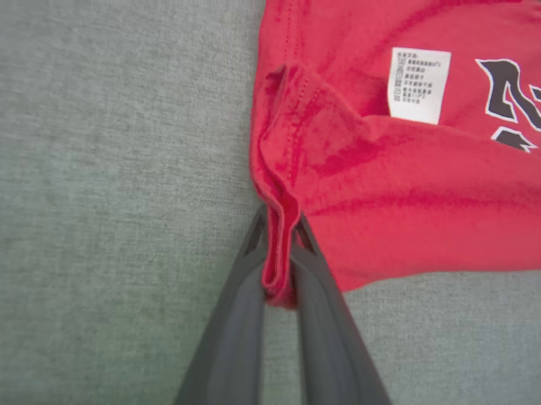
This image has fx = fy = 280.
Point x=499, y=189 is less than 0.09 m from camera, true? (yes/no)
no
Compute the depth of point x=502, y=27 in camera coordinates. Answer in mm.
186
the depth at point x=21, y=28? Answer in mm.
102
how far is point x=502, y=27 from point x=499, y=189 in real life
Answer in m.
0.15
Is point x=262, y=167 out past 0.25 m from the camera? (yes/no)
no
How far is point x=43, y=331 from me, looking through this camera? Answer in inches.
3
